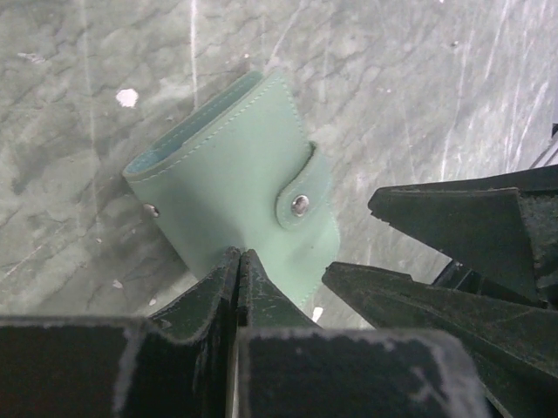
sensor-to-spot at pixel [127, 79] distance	0.127 m
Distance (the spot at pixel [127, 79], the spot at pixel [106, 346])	0.116 m
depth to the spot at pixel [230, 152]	0.136 m
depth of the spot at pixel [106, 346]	0.033 m
